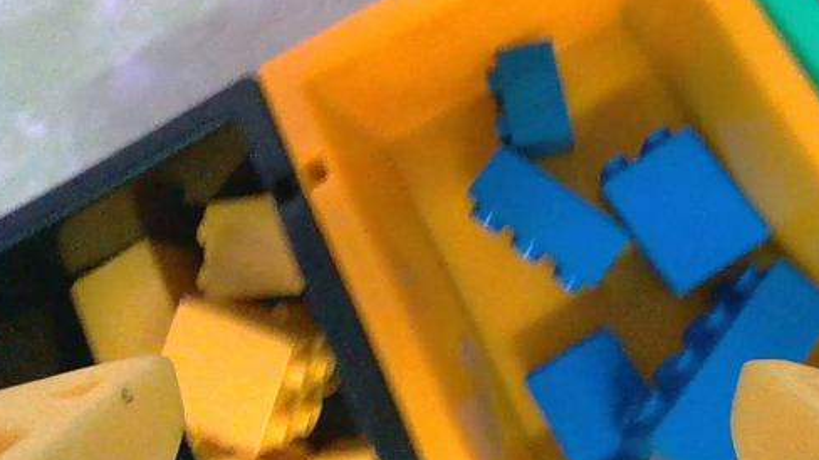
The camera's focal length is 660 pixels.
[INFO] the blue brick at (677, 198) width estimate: 32 millimetres.
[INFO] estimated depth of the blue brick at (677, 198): 193 millimetres.
